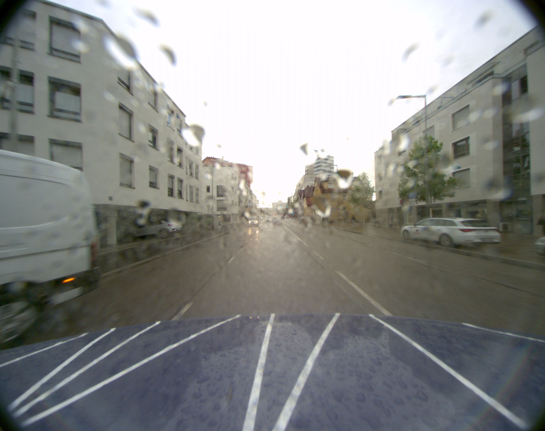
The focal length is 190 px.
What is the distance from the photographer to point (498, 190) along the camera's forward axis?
16.1m

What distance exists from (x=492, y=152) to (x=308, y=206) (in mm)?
44082

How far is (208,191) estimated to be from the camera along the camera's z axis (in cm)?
3784

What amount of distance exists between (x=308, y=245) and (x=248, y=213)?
40.7m

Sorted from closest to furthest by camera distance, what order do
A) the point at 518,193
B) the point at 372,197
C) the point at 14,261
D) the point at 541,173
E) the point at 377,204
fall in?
the point at 14,261
the point at 541,173
the point at 518,193
the point at 372,197
the point at 377,204

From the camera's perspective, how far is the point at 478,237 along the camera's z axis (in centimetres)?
827

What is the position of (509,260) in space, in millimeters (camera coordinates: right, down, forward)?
(8768, 1580, 7106)

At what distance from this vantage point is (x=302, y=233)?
17.9 meters

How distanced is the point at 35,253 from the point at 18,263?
0.18m

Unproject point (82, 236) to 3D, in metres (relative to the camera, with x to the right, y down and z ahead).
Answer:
(-3.08, 0.29, 3.08)

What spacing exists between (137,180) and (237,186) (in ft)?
108

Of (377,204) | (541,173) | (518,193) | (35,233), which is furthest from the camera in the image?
(377,204)

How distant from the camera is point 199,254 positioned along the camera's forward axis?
879 centimetres

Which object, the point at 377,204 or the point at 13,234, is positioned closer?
the point at 13,234

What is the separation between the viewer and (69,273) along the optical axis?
2890 mm

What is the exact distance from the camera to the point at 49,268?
268 cm

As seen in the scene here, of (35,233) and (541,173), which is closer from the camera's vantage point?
(35,233)

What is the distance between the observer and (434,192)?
16416 mm

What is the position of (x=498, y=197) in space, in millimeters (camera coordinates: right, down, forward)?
(18893, -1652, 16117)

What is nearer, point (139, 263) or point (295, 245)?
point (139, 263)

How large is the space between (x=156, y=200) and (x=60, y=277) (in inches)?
483

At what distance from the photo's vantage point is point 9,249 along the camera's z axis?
2.32m

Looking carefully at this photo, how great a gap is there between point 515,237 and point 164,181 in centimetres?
2533
